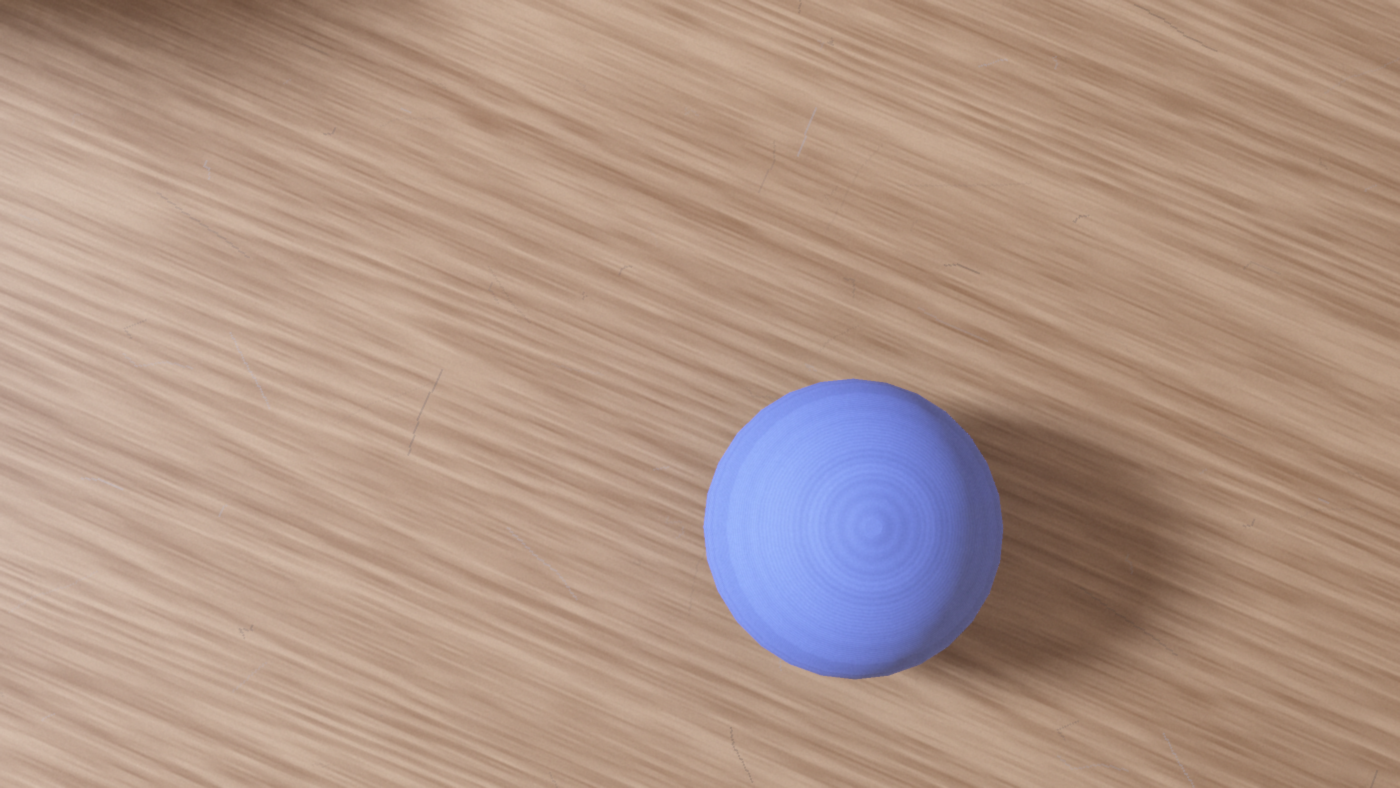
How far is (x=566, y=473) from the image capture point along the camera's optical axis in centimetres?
25.5

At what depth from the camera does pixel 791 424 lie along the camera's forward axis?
0.217 m

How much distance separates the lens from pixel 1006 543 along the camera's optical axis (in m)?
0.256

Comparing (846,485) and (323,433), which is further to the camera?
(323,433)

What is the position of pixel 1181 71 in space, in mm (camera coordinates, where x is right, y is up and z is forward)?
(92, 62, 266)

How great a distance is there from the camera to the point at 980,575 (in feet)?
0.707

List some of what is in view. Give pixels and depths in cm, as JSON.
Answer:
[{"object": "ball", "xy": [853, 529], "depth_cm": 20.6}]

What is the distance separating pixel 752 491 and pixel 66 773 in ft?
0.448

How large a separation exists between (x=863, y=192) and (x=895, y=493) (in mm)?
76

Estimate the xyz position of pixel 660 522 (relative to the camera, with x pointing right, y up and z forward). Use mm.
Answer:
(-7, -24, 255)

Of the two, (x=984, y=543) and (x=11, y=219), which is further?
(x=11, y=219)

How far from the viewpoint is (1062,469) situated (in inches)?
10.14

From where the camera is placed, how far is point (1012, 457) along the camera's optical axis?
0.845 ft

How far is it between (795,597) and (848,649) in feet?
0.040

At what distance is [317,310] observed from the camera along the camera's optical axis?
25.7 centimetres

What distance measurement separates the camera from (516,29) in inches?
10.37

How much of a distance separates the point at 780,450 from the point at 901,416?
20 millimetres
